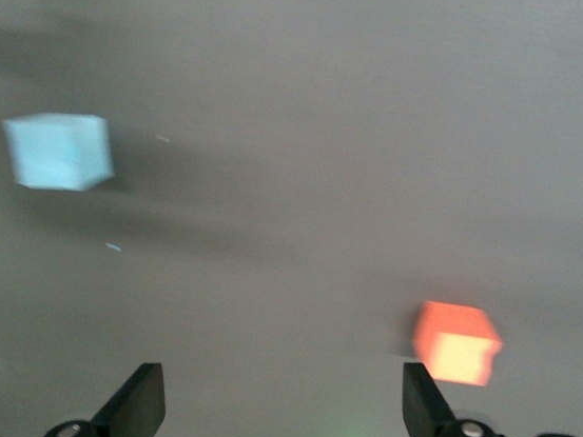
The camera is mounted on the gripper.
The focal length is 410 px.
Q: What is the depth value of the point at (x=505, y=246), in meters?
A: 0.443 meters
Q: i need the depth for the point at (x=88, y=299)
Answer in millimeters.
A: 517 millimeters
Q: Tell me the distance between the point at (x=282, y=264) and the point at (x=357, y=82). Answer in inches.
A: 8.5 inches
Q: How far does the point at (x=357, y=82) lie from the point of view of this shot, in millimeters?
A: 397 millimeters
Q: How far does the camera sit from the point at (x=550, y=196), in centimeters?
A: 41.8 centimeters
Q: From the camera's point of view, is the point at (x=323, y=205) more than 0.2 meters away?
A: Yes
